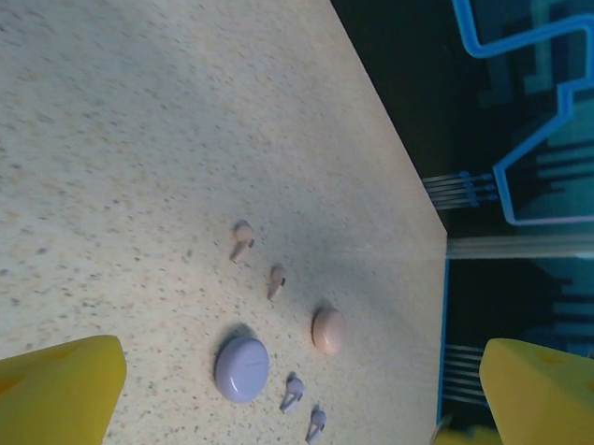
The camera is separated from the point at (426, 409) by 69 centimeters.
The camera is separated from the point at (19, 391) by 6 centimeters.
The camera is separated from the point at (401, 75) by 57 centimeters.
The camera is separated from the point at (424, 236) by 76 centimeters.
